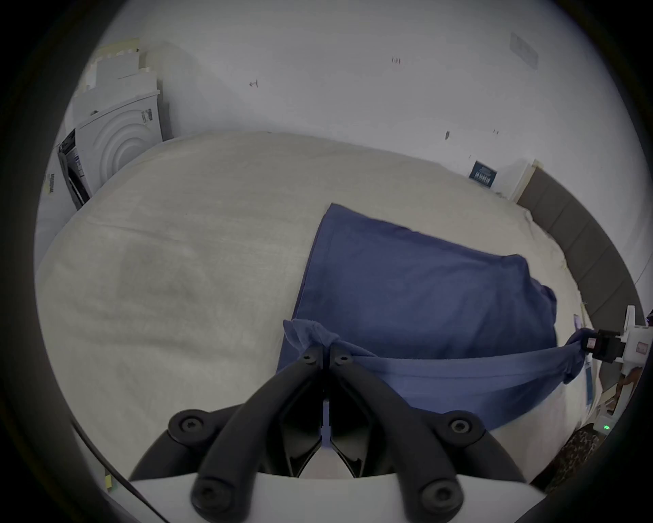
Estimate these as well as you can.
What is the depth value of point (226, 313)?
a. 1424 millimetres b. 194 millimetres c. 377 millimetres d. 732 millimetres
=> b
Which has the larger depth value, point (205, 384) or point (214, 149)?
a. point (205, 384) b. point (214, 149)
=> b
Could you estimate how far point (284, 225) is from the camera?
a. 164 millimetres b. 296 millimetres
=> b
Nearer to camera: point (354, 100), or point (306, 304)?
a. point (306, 304) b. point (354, 100)
=> a
Point (184, 264) is how far from the camera?
a. 330 millimetres b. 224 millimetres c. 485 millimetres
=> b
If you stretched a string from point (354, 100) straight to point (184, 264), how long would it be?
a. 925 millimetres b. 511 millimetres c. 1675 millimetres d. 3033 millimetres
=> a
